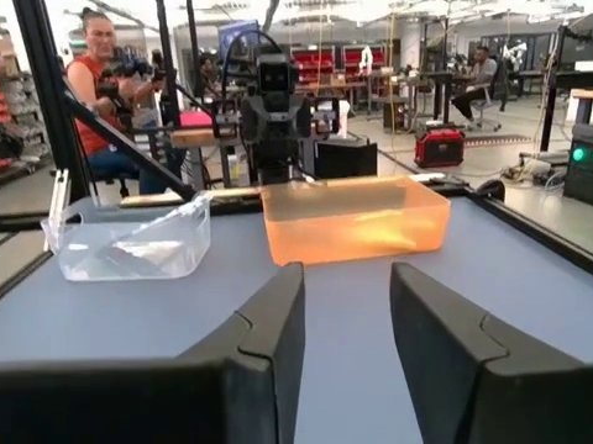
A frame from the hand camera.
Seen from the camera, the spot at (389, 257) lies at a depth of 21 inches.
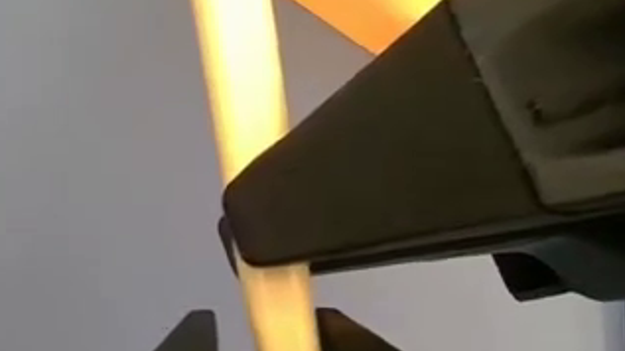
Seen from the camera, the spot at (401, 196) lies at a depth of 4 inches.
